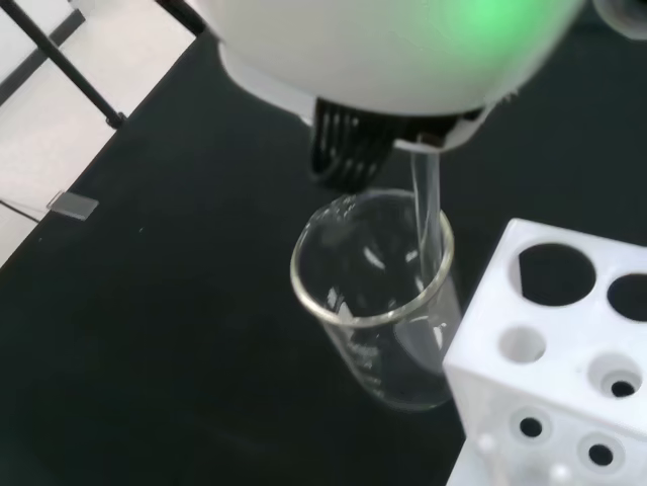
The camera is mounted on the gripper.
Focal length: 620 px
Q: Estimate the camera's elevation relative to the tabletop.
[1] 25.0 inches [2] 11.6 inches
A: [2] 11.6 inches
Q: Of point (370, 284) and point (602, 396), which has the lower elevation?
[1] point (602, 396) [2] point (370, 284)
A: [2] point (370, 284)
